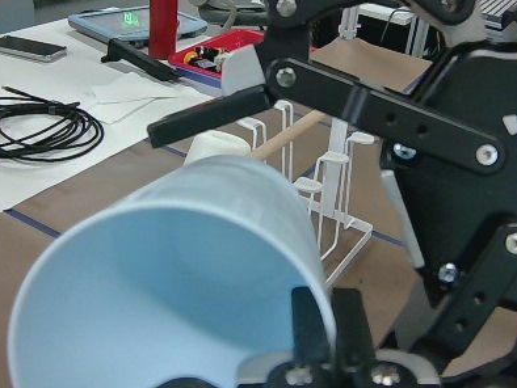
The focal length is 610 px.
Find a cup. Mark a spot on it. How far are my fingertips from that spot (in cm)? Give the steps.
Where the fingertips would meet: at (335, 325), depth ≈ 16.0 cm
Cup: at (169, 285), depth ≈ 20.4 cm
Ahead = object depth − fingertip depth = 20.4 − 16.0 = 4.4 cm
Right of the fingertips ≈ -5.2 cm
Down from the fingertips ≈ 0.2 cm
Straight-line distance = √(ahead² + right² + down²) = √(4.4² + (-5.2)² + 0.2²) = 6.8 cm
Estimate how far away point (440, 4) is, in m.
0.167
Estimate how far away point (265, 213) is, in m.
0.160
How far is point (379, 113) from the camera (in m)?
0.166
